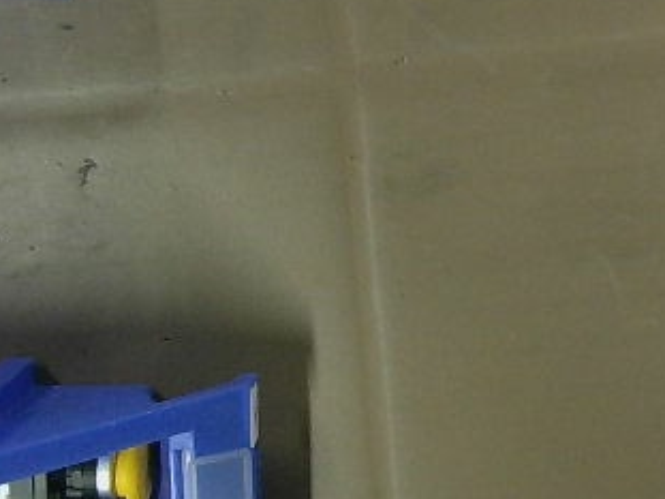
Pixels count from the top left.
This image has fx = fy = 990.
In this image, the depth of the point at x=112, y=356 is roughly 45.6 centimetres.
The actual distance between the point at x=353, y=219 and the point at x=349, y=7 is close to 9.2 centimetres.
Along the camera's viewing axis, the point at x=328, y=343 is 45.3 centimetres out.
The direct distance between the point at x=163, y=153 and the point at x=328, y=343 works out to 11.2 centimetres.
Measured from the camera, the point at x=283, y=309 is 45.0 centimetres away.
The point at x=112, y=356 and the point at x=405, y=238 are 14.4 centimetres apart.
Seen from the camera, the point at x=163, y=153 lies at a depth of 44.0 centimetres.
